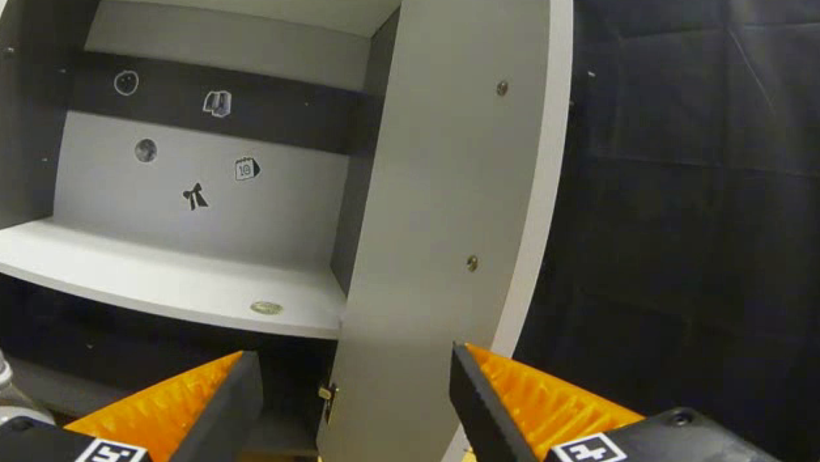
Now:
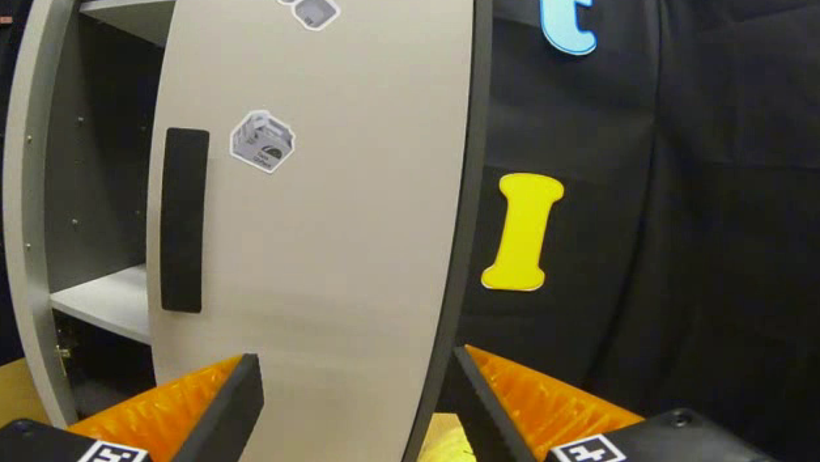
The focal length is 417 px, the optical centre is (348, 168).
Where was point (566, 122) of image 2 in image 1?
hidden
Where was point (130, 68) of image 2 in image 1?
[55, 4]
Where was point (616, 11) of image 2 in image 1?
hidden
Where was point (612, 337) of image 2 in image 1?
hidden
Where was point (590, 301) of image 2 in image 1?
hidden
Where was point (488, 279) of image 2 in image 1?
hidden
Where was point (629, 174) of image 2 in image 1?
hidden
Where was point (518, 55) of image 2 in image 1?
hidden
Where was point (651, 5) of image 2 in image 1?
hidden
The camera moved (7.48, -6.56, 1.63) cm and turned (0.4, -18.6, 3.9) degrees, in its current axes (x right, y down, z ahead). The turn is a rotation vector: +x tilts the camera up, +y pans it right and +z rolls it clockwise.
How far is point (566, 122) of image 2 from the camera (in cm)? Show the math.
Same point in image 1: hidden, so can't triangulate
Depth: about 87.8 cm
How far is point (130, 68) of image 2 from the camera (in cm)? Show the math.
Same point in image 1: (55, 4)
Lens distortion: too large to triangulate
Depth: about 57.1 cm
